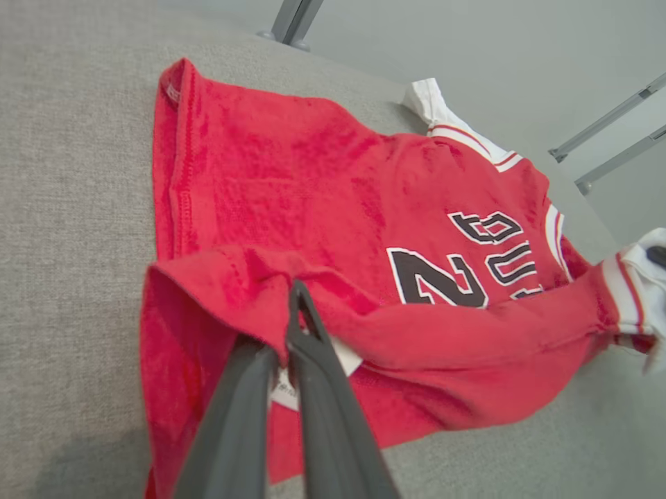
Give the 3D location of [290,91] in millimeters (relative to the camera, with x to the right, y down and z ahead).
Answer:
(-33, -121, 255)

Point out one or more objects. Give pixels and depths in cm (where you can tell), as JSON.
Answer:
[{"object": "red jersey", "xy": [297, 180], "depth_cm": 19.2}, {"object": "white label", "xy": [347, 355]}]

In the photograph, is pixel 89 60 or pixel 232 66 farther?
pixel 232 66

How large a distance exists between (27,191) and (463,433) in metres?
0.237

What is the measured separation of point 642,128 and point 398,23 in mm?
775

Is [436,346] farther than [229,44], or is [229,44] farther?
[229,44]

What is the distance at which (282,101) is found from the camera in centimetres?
20.3

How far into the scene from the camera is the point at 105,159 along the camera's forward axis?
5.64 inches

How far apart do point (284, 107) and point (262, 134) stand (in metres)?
0.028

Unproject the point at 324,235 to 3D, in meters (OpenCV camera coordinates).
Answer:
(-0.005, -0.008, 0.187)

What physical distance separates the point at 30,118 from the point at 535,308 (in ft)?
0.938

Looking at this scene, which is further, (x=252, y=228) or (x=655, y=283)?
(x=655, y=283)

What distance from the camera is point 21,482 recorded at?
8.7cm

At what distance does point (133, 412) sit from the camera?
0.360 feet

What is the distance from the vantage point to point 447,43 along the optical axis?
66.3 centimetres

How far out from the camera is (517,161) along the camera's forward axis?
1.229 feet

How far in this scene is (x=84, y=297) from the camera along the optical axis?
4.54 inches

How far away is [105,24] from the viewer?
0.613ft
